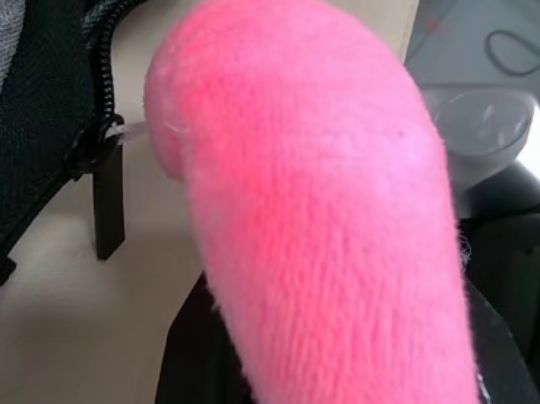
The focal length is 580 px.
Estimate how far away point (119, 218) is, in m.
0.112
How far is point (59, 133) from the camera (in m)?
0.094
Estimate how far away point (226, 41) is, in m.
0.064
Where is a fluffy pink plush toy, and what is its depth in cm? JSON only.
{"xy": [291, 123], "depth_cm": 5.9}
